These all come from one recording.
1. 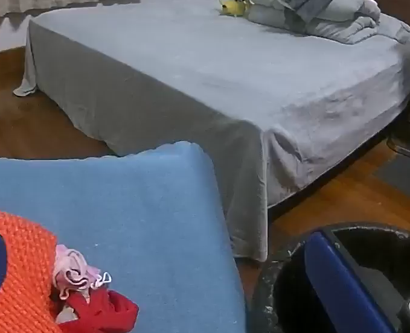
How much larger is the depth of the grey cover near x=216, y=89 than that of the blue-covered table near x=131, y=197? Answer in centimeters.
53.4

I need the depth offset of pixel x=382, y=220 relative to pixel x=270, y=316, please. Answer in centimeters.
93.4

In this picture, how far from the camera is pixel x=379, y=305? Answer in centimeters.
8.0

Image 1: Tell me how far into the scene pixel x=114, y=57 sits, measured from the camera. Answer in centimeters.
133.9

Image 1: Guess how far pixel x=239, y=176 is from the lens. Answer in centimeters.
101.3

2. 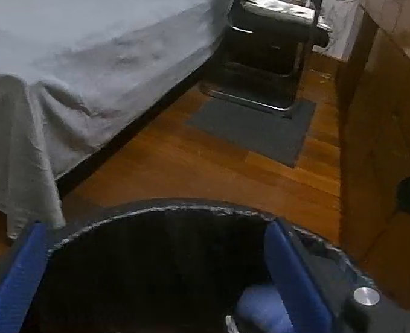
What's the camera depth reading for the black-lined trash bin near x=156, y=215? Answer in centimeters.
33.7

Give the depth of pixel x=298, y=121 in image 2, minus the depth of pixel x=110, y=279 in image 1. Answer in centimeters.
133.9

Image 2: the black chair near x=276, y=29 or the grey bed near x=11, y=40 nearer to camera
grey bed

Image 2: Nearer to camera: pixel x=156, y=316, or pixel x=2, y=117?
pixel x=156, y=316

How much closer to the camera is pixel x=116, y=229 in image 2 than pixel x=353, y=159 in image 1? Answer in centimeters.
135.6

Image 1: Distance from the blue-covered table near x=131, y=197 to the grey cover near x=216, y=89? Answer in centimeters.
61.9

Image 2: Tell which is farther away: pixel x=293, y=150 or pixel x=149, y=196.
pixel x=293, y=150

